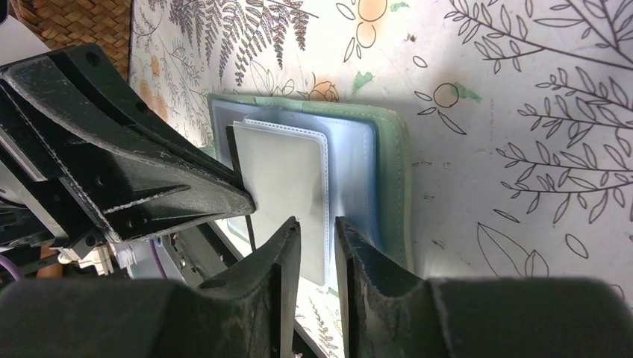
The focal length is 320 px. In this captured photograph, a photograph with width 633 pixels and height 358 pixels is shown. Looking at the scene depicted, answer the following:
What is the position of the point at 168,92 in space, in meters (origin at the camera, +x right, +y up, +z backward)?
(-0.134, 0.080, -0.284)

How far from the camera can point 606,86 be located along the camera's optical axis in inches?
2.97

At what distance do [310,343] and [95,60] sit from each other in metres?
0.21

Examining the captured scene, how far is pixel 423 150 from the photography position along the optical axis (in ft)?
0.38

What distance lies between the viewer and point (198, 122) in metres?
0.25

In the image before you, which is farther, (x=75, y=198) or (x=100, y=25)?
(x=100, y=25)

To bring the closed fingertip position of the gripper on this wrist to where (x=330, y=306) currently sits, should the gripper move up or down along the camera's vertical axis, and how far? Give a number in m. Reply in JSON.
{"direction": "down", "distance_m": 0.054}

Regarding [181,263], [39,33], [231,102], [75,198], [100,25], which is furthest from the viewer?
[181,263]

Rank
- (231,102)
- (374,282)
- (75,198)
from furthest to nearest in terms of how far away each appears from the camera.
1. (231,102)
2. (75,198)
3. (374,282)

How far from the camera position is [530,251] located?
0.10m

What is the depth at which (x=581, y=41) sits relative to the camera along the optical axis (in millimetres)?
77

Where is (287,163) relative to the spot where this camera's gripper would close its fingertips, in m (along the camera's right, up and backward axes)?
(-0.014, 0.027, -0.006)

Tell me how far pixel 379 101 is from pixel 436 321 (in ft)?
0.34

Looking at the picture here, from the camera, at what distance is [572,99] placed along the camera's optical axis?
0.08m

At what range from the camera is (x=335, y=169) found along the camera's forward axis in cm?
14.0

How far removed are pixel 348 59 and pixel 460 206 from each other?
0.233 ft

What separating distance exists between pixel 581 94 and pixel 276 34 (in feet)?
0.41

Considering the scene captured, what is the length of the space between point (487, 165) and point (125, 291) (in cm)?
10.0

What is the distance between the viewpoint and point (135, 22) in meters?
0.30

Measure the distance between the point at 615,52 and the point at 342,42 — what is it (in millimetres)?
85

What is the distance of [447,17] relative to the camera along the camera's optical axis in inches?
3.83

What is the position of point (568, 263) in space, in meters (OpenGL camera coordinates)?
(0.071, -0.023, -0.091)

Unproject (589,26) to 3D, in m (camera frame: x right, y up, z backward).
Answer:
(0.063, 0.037, -0.075)

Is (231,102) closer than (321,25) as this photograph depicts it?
No

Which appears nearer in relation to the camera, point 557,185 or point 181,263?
point 557,185

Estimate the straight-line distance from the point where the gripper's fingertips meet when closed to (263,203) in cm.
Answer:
4.2

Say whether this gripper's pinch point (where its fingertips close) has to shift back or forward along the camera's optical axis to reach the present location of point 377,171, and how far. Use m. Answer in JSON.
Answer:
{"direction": "back", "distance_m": 0.022}
